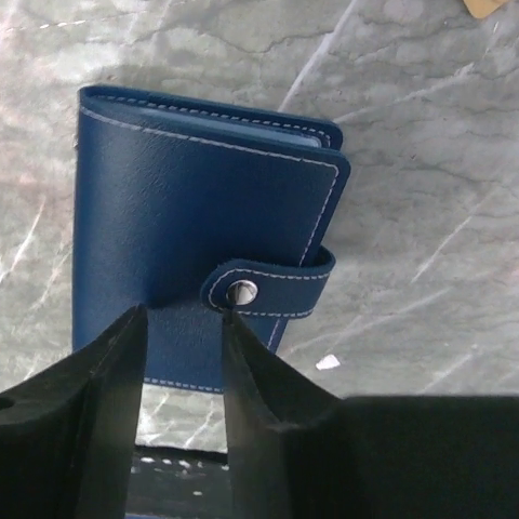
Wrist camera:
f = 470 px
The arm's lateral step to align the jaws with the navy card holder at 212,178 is 1 centimetre to the right.
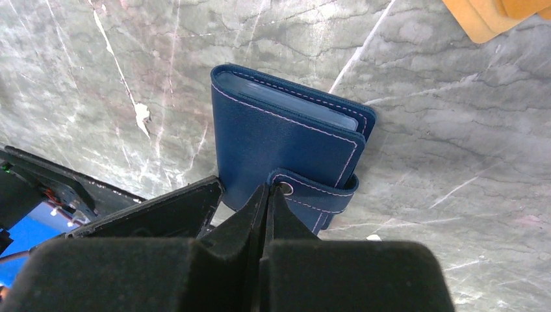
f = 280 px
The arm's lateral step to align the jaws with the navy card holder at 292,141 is 1 centimetre to the right.
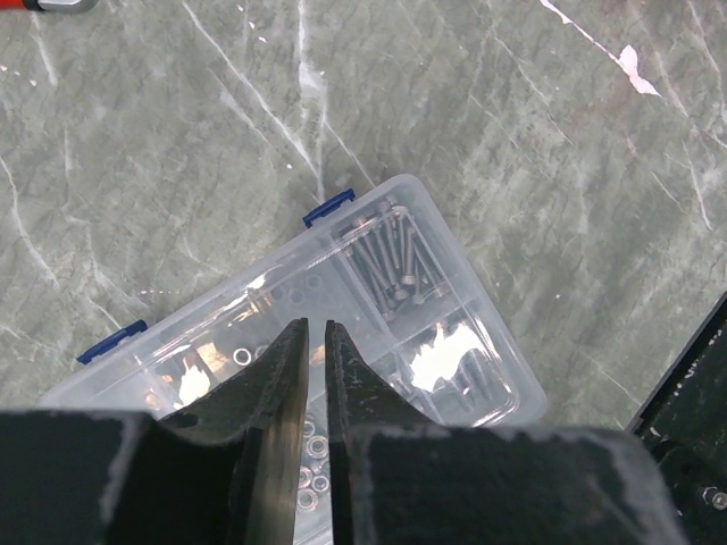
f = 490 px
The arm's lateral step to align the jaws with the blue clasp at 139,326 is 9 centimetres to the left.
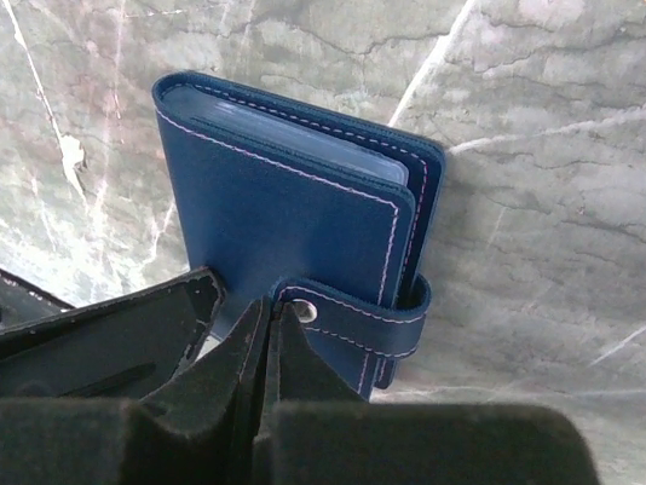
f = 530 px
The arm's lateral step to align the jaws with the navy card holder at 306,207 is 1 centimetre to the right.
